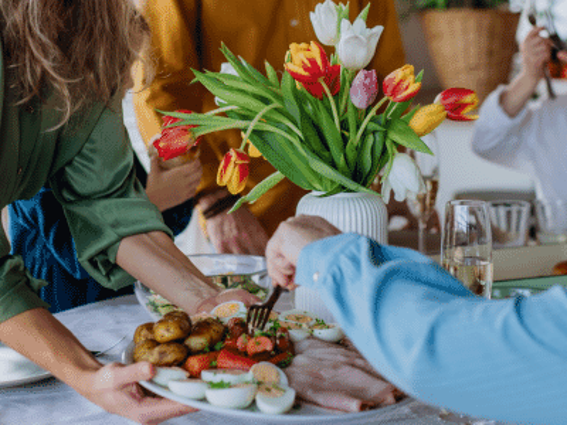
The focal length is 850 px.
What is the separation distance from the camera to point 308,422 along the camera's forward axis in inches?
32.2

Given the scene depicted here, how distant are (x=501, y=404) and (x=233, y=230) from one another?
4.06ft

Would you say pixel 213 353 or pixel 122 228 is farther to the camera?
pixel 122 228

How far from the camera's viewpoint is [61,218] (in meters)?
1.59

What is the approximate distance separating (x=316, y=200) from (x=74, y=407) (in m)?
0.44

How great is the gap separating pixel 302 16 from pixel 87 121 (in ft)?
3.42

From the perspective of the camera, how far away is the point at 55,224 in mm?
1594

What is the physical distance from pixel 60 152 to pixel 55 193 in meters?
0.09

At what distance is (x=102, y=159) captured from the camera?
1309 mm

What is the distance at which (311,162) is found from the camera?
3.79 ft

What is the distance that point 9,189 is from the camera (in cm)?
119

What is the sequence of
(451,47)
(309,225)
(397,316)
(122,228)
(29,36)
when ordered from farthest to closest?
(451,47)
(122,228)
(29,36)
(309,225)
(397,316)

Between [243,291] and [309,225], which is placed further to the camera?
[243,291]

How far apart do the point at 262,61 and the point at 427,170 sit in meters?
0.62

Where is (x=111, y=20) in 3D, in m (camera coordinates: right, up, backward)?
(-0.25, 0.28, -1.22)

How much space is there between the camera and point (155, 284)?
1264 mm

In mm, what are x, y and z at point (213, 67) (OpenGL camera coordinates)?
(-177, 367, -2144)

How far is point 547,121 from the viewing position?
2796 millimetres

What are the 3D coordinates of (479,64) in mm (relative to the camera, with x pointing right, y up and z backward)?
(728, 549, -3129)

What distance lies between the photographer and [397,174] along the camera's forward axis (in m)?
1.14

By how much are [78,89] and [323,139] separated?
1.16 feet

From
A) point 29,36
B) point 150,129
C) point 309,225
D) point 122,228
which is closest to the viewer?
point 309,225

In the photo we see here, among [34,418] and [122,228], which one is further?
[122,228]
